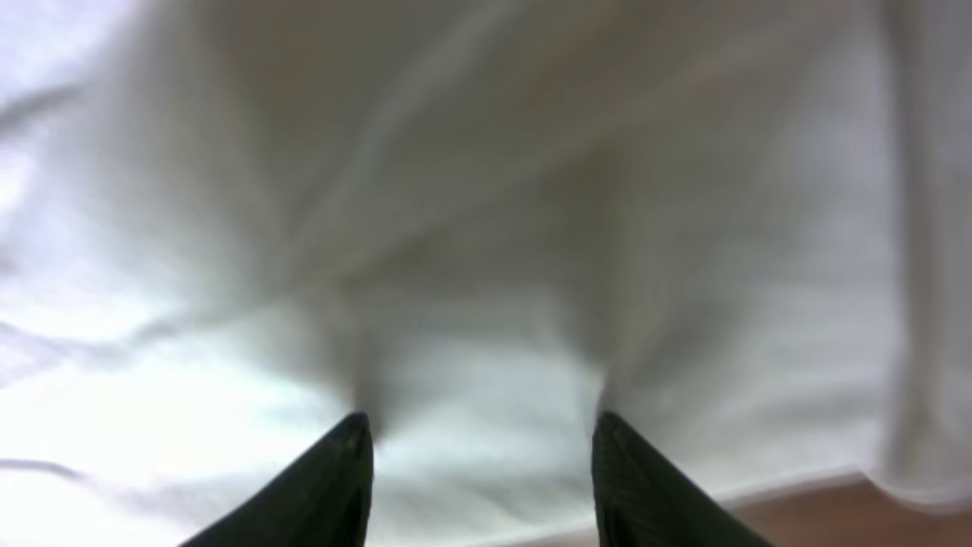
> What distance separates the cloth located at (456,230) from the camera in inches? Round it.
3
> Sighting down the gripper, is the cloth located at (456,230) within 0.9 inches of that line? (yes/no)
no
